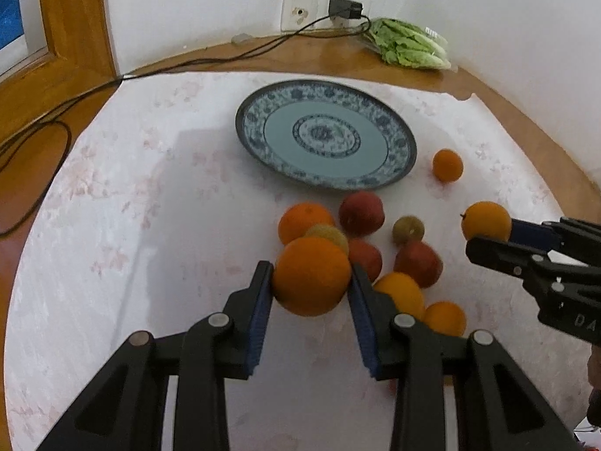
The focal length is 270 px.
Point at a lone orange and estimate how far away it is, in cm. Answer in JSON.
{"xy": [447, 164], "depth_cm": 23.5}
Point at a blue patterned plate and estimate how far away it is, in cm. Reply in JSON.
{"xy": [249, 120], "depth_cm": 24.4}
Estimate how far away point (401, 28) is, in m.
0.444
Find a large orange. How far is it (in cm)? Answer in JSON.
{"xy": [311, 289], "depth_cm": 10.1}
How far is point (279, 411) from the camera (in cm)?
11.3
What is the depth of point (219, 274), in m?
0.159
